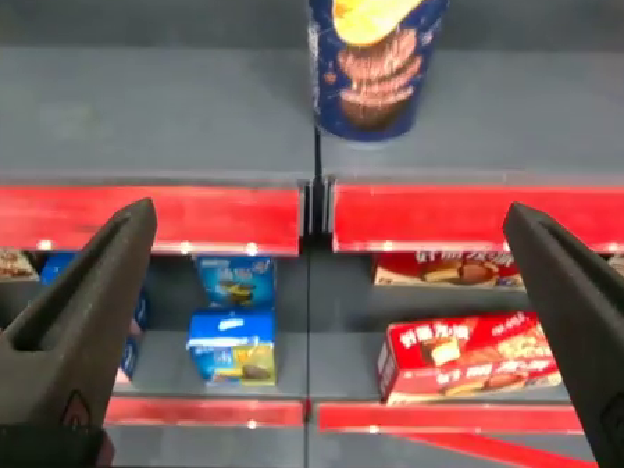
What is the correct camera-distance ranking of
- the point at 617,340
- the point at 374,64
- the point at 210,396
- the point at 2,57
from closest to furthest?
the point at 617,340 < the point at 374,64 < the point at 2,57 < the point at 210,396

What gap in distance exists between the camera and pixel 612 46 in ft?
1.131

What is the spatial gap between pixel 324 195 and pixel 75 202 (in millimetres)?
153

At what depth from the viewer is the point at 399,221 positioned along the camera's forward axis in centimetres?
28.1

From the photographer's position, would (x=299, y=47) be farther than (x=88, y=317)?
Yes

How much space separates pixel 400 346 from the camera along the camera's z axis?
52.7cm

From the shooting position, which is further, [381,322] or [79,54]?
[381,322]

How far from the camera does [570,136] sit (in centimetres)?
29.0

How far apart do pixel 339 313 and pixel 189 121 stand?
16.55 inches

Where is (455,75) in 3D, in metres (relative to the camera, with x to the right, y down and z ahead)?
(0.103, -0.115, 0.326)

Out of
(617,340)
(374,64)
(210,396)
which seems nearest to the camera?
(617,340)

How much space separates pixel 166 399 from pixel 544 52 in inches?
22.64

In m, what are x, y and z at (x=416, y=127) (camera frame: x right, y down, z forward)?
(0.068, -0.070, 0.296)

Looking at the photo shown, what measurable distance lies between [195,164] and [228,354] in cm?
31.4

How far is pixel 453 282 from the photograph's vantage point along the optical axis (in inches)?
26.53

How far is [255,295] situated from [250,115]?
323mm

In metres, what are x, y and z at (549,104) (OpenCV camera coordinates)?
(0.162, -0.088, 0.308)

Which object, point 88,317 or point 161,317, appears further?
point 161,317

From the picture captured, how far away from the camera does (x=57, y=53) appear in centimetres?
34.5

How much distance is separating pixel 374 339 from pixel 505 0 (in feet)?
1.424

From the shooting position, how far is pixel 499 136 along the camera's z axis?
0.291 meters

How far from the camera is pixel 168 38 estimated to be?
356 mm

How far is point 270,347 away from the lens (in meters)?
0.520
